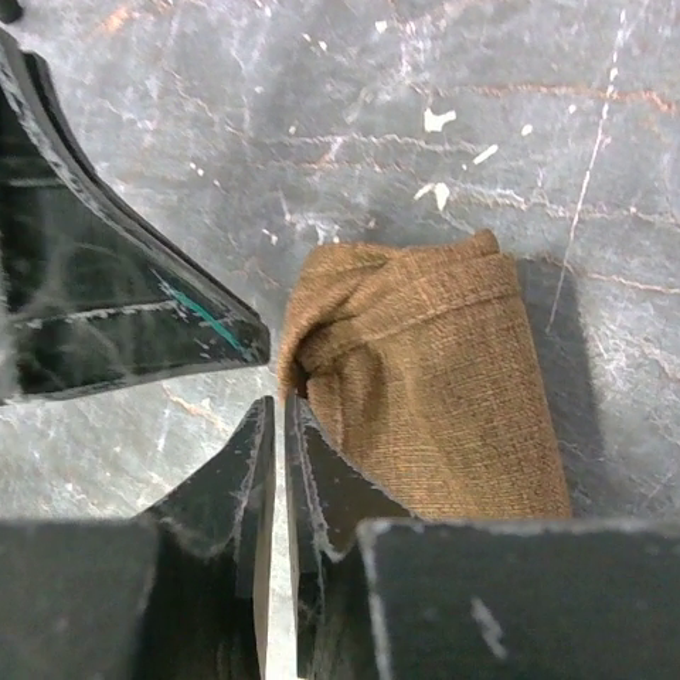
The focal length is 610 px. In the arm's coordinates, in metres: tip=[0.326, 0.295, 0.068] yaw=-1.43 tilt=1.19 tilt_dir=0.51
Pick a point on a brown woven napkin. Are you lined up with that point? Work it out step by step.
Brown woven napkin: at (407, 350)
Where the gripper would land, going straight down: (378, 416)
Offset right in the image ≈ 0.014 m
Offset up in the image ≈ 0.017 m
Image right, in the arm's axes = (cos(yaw), sin(yaw)) = (cos(-1.43), sin(-1.43)) = (0.140, -0.990)
Image up, in the arm's axes = (-sin(yaw), cos(yaw)) = (0.990, 0.140)
Move = offset right × image right + offset up × image up = 0.014 × (0.140, -0.990) + 0.017 × (0.990, 0.140) = (0.019, -0.011) m
Goal = tip + move = (0.326, 0.295) + (0.019, -0.011) = (0.345, 0.284) m
Distance to move = √(0.019² + (-0.011)²) = 0.022 m
Lined up (within 0.02 m)? 0.022 ≥ 0.02, so no
